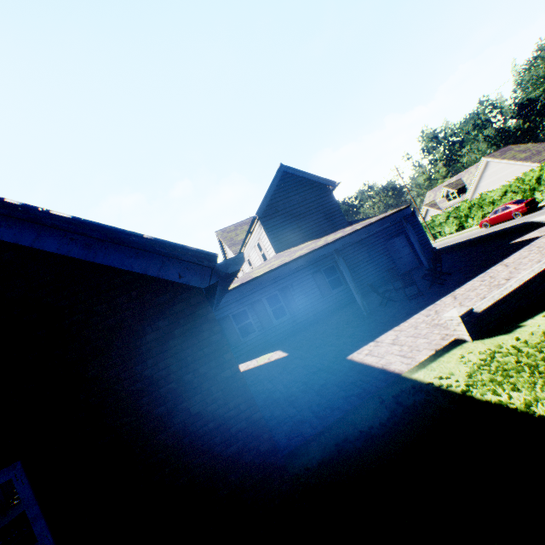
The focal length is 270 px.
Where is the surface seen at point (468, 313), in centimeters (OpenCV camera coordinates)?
(437, 92, 606)

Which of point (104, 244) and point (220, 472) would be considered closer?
point (104, 244)

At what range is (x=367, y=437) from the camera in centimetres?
432

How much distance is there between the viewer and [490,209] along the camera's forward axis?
3161 centimetres

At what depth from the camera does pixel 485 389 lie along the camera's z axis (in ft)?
14.0

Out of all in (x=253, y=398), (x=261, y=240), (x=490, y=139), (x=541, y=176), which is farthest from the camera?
(x=490, y=139)

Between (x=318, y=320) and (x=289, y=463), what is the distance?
36.2 ft

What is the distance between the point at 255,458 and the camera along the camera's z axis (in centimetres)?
289

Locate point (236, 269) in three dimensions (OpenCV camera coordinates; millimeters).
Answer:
(-318, -26, 2396)

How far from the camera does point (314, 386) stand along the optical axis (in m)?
7.18

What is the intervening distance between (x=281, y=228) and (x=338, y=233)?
14.6ft

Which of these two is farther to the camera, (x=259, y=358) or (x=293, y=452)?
(x=259, y=358)

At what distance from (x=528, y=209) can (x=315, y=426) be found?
30.8 meters

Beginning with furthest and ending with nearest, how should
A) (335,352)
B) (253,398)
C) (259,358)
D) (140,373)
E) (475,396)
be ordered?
(259,358), (335,352), (475,396), (253,398), (140,373)

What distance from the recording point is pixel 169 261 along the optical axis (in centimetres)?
253

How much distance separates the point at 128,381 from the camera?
9.03 ft

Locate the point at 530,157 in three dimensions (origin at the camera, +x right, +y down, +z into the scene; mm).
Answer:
(33411, -14855, 35344)

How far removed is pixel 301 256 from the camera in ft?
35.4

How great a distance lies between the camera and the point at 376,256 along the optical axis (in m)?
17.4

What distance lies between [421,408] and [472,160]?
95.8 m

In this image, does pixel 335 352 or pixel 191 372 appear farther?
pixel 335 352

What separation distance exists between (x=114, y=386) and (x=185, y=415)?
30.1 inches

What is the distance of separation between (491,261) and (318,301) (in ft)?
27.1
